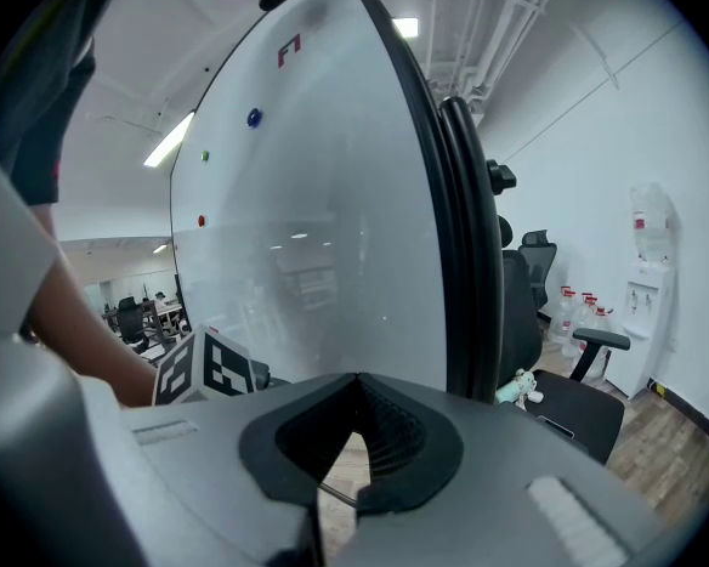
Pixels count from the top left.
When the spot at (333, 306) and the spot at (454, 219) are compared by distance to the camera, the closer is the spot at (454, 219).
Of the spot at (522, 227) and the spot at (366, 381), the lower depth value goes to the spot at (366, 381).
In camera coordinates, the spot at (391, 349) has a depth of 17.0 cm.
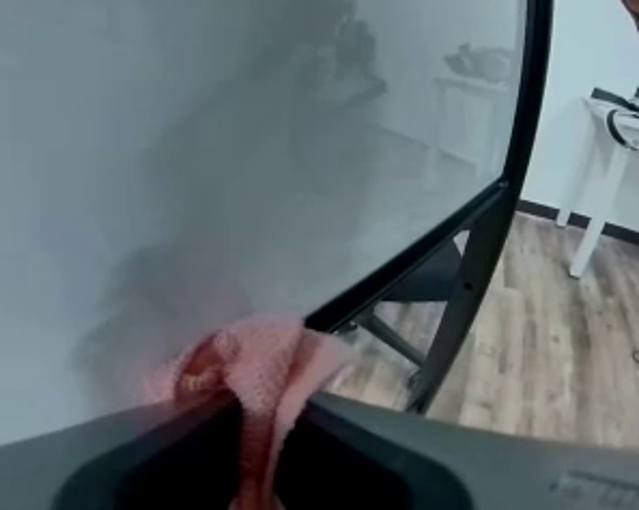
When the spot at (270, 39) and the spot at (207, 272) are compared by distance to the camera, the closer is the spot at (270, 39).
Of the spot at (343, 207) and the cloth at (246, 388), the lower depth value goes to the cloth at (246, 388).
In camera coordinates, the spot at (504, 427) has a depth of 92.4 cm.
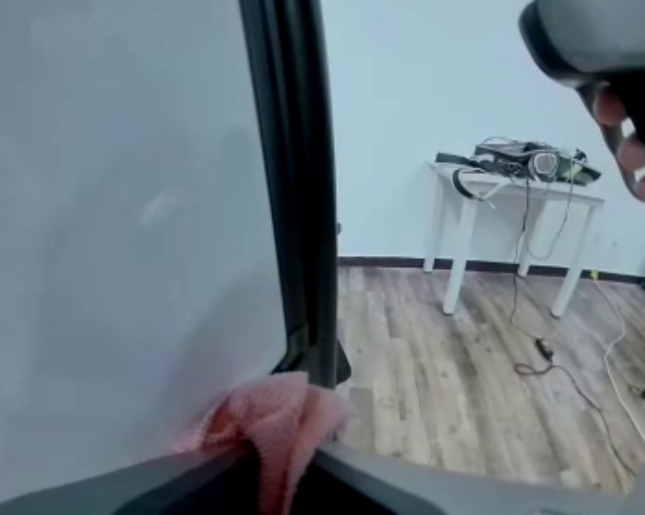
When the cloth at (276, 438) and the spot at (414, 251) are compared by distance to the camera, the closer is the cloth at (276, 438).
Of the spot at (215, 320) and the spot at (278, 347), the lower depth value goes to the spot at (215, 320).
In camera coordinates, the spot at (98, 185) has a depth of 5.4 cm.
